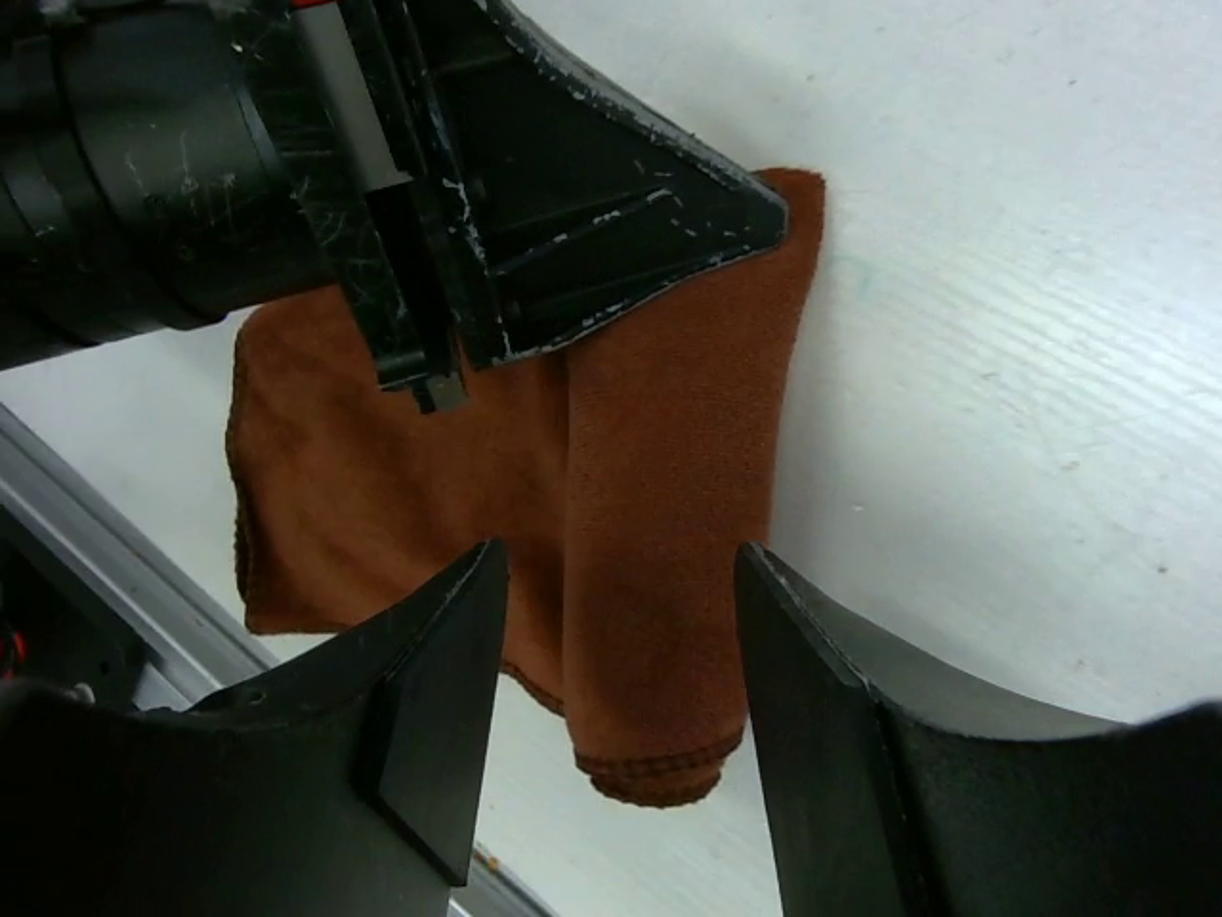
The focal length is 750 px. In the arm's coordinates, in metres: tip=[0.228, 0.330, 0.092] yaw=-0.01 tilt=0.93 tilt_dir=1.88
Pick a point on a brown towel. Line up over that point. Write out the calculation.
Brown towel: pixel (617, 453)
Spot straight below the gripper: (686, 540)
Error right in the picture ≈ -0.017 m
Error up in the picture ≈ 0.022 m
Picture right, in the arm's axes = (cos(yaw), sin(yaw)) = (cos(-0.01), sin(-0.01)) = (1.000, -0.010)
Picture up, in the arm's axes = (-sin(yaw), cos(yaw)) = (0.010, 1.000)
Move = error right * picture right + error up * picture up = -0.017 * (1.000, -0.010) + 0.022 * (0.010, 1.000) = (-0.017, 0.022) m
Goal = tip + move = (0.228, 0.330) + (-0.017, 0.022) = (0.211, 0.352) m
Distance to move = sqrt((-0.017)^2 + 0.022^2) = 0.028 m
Lined up before moving (within 0.02 m)? 0.028 >= 0.02, so no
